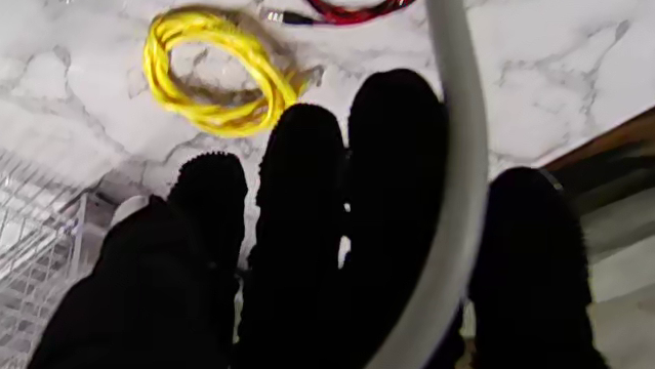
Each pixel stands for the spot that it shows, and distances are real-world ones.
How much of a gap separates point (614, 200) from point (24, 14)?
717 mm

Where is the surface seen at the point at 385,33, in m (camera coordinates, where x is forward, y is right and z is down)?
(0.347, 0.034, -0.092)

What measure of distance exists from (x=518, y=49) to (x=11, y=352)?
561 millimetres

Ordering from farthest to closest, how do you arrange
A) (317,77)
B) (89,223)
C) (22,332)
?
(22,332)
(89,223)
(317,77)

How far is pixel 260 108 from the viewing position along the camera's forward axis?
14.03 inches

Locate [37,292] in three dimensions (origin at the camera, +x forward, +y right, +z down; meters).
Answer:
(0.475, -0.259, 0.096)

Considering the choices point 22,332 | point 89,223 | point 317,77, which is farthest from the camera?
point 22,332

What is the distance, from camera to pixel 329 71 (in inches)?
14.24

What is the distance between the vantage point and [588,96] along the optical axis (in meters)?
0.424

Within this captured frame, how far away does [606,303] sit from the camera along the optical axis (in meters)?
0.692

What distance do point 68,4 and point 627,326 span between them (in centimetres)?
65.6

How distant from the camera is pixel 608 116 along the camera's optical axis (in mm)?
445

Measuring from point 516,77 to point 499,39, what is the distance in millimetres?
39

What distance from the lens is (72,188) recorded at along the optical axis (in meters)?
0.401

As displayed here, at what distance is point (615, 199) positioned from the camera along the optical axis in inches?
29.80

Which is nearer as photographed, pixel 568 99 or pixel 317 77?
pixel 317 77

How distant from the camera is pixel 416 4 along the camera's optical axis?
336 mm

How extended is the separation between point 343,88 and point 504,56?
4.20 inches

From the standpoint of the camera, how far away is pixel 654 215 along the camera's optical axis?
71.4 cm

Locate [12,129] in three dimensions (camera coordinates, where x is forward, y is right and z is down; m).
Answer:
(0.350, -0.207, -0.036)

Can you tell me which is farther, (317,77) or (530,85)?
(530,85)

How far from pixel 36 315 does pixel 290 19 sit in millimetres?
386
